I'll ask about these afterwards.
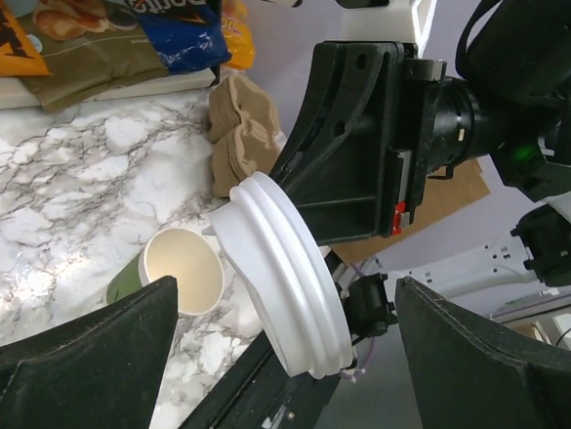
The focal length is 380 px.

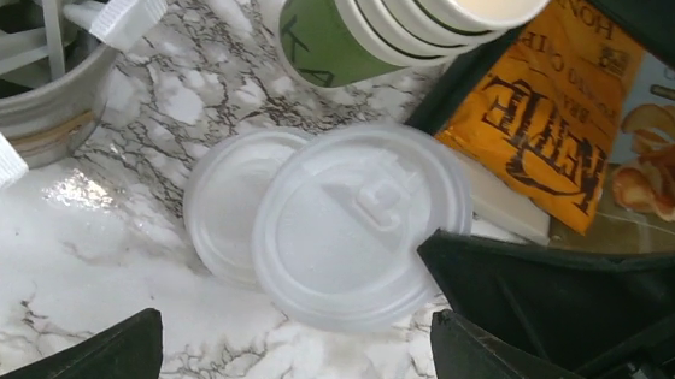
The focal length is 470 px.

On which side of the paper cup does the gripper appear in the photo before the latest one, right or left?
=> Right
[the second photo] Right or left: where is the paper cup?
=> Right
